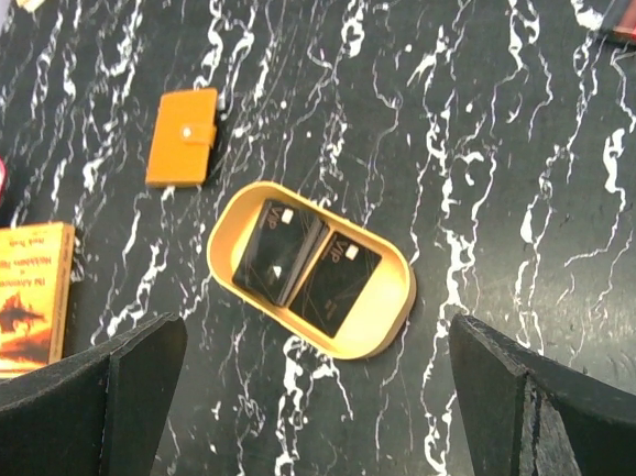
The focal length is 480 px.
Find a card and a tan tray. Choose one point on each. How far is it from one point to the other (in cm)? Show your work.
Card: pixel (332, 286), depth ≈ 42.8 cm
Tan tray: pixel (365, 335), depth ≈ 40.9 cm
Gap across the image ≈ 5.0 cm
Depth gap = 42.8 − 40.9 = 1.9 cm
Total distance = √(gap across the image² + depth gap²) = √(5.0² + 1.9²) = 5.3 cm
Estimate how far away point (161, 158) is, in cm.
51.7
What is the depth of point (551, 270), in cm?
37.5
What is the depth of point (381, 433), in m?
0.40
